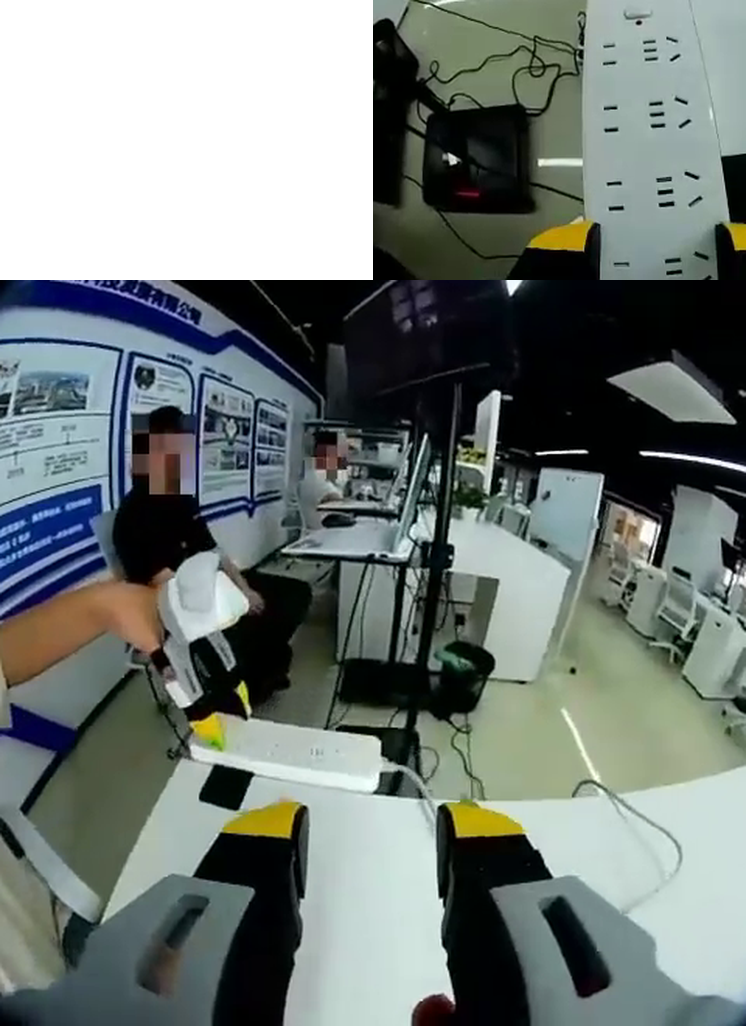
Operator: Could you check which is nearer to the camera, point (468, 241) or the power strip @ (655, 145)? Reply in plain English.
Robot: Weighing point (468, 241) against the power strip @ (655, 145) for camera distance, the nearer is the power strip @ (655, 145).
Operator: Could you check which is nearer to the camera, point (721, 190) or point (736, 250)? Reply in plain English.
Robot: Comparing point (721, 190) with point (736, 250), the nearer to the camera is point (736, 250).
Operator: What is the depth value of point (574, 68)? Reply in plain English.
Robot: From the viewpoint of this photo, point (574, 68) is 40.5 inches away.
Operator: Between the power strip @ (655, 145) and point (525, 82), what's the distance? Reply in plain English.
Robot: Measured point to point, the power strip @ (655, 145) and point (525, 82) are 38.1 inches apart.
